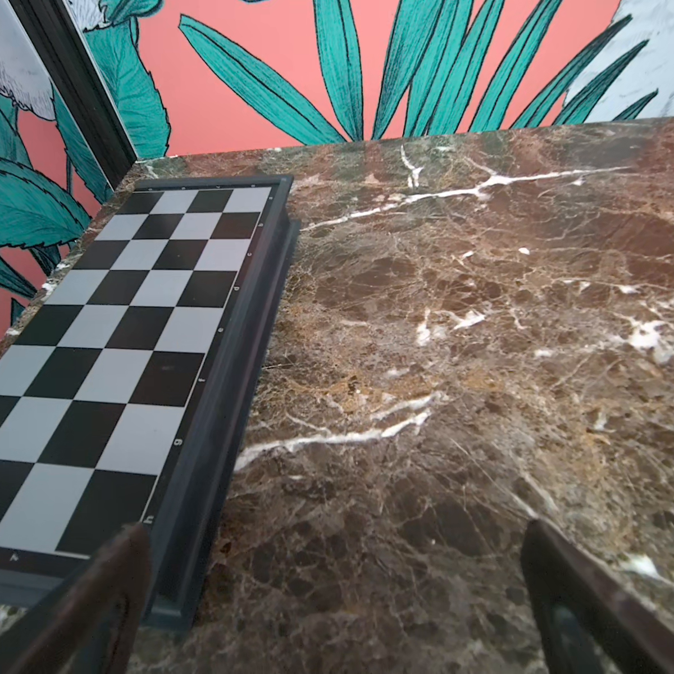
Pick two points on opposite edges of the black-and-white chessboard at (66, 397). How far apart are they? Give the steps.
Actual size ≈ 21.7 cm
Edge pixels: (11, 602), (118, 212)
Apparent size = √((118 - 11)² + (602 - 212)²) = 404 px
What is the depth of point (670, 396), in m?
0.182
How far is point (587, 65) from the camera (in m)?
0.358
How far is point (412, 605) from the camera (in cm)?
14.2
